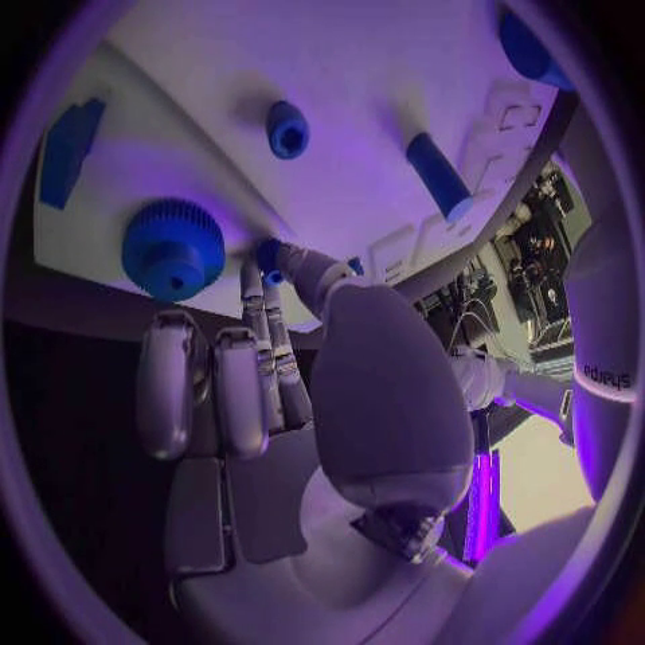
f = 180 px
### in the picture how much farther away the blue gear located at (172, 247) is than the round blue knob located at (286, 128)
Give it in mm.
roughly 28 mm

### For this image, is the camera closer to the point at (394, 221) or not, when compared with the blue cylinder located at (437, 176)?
no

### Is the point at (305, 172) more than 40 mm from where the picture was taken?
yes

